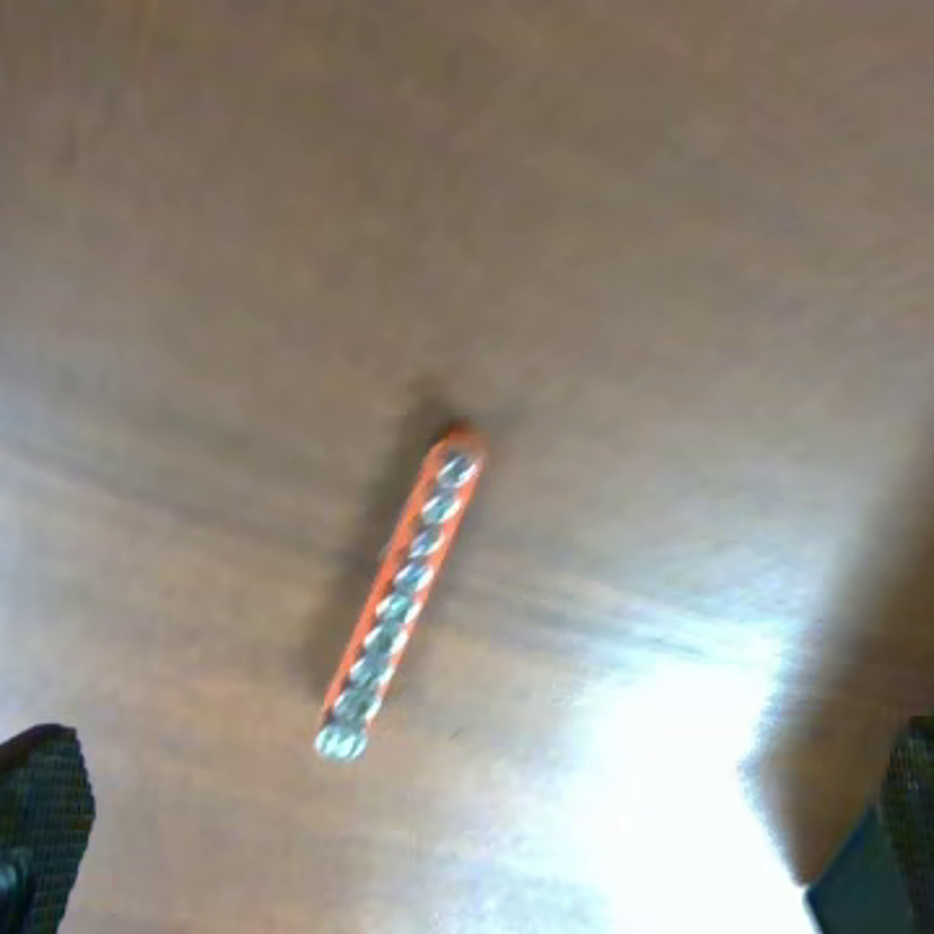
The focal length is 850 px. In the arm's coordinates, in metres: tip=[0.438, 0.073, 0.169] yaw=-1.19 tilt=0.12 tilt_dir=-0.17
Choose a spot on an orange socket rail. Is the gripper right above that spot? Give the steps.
Orange socket rail: at (452, 465)
Going straight down, the gripper lands at: (456, 376)
Error right in the picture ≈ -0.001 m
Error up in the picture ≈ -0.025 m
Picture right, in the arm's axes = (cos(yaw), sin(yaw)) = (cos(-1.19), sin(-1.19)) = (0.372, -0.928)
Picture up, in the arm's axes = (-sin(yaw), cos(yaw)) = (0.928, 0.372)
Move = error right × picture right + error up × picture up = -0.001 × (0.372, -0.928) + (-0.025) × (0.928, 0.372) = (-0.024, -0.008) m
Target = tip + move = (0.438, 0.073) + (-0.024, -0.008) = (0.414, 0.065) m
Distance to move = √((-0.024)² + (-0.008)²) = 0.025 m
Lined up (within 0.02 m)? 0.025 ≥ 0.02, so no
